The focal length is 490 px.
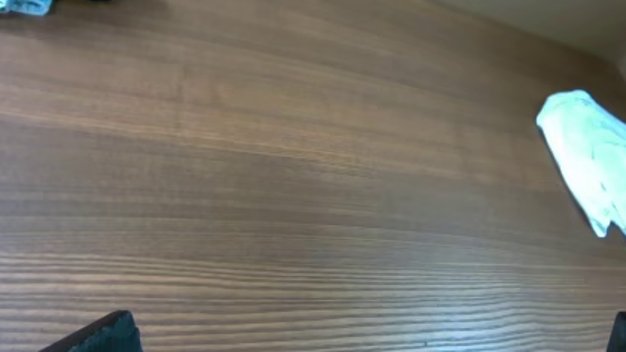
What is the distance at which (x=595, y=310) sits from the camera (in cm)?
57.8

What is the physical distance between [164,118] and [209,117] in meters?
0.04

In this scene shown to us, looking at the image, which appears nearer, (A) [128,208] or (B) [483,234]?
(A) [128,208]

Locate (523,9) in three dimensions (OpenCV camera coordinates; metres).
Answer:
(0.402, -0.318, 0.871)

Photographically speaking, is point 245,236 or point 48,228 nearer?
point 48,228

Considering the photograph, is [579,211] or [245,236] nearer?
[245,236]

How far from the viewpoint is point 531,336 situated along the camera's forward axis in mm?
519

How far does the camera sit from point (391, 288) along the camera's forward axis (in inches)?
19.12

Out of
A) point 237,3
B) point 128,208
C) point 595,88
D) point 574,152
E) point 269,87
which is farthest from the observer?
point 595,88

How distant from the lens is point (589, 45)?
38.26 inches

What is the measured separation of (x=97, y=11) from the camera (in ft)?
1.76

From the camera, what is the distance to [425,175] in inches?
23.29

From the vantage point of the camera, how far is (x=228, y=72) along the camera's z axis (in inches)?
22.06

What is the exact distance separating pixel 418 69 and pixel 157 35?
36.0cm

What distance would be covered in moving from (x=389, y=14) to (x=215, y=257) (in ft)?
1.64

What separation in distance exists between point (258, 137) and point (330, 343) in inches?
8.73

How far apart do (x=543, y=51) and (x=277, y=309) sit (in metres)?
0.77

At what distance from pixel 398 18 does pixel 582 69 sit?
1.491 feet

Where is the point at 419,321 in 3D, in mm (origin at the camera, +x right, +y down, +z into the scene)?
(107, 146, 478)

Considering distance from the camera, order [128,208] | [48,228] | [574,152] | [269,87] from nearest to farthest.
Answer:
[48,228]
[128,208]
[269,87]
[574,152]

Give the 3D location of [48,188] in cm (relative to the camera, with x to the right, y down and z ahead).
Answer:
(-21.1, 1.0, 42.0)

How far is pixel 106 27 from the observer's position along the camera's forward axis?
529mm

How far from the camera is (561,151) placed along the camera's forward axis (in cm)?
73.2
